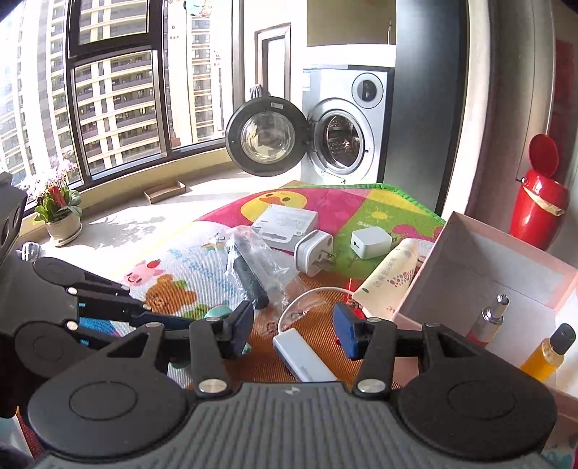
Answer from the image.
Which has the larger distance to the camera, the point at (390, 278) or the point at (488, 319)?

The point at (390, 278).

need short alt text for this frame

A black gripper reaches over a colorful, cluttered table beside an open box in a bright room.

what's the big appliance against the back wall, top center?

a front-loading washing machine

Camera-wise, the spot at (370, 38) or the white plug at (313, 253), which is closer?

The white plug at (313, 253).

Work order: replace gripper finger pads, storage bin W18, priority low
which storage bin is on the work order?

bin W18

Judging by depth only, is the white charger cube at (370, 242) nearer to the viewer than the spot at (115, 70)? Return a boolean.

True

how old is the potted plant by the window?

Can't tell the plant's age from a photo.

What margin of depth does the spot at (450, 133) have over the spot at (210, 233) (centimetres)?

55.9 cm.

